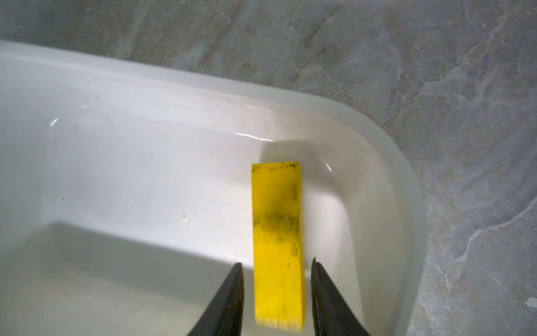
Operator: How far must I push the gripper forward so the fingertips line up with the yellow bar at (277, 221)?
Robot: 2.1 cm.
Operator: To line the hand up with the yellow bar at (277, 221), how far left or right, and how far up or down?
Robot: 0.2 cm right; 1.3 cm up.
